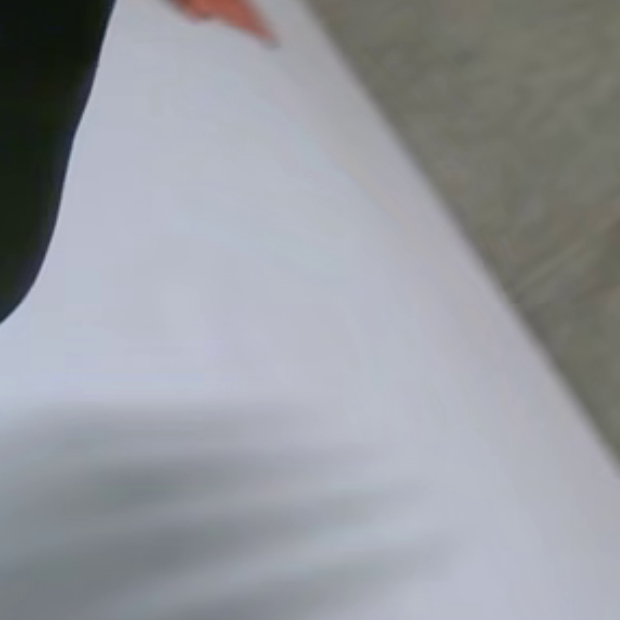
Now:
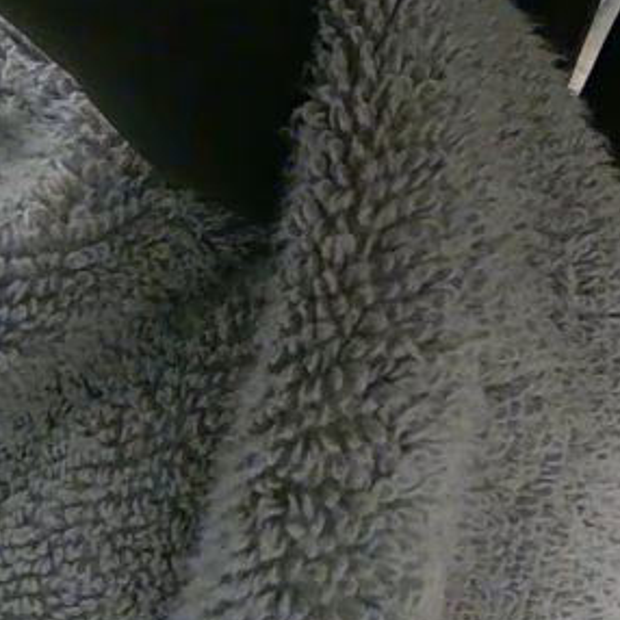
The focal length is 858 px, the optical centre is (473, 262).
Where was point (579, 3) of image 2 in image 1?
out of view
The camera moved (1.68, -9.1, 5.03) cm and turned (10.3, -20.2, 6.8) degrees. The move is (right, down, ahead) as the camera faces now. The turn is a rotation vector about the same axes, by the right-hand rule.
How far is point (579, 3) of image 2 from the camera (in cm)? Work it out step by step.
Same point in image 1: out of view, so can't triangulate
Depth ≈ 14.8 cm
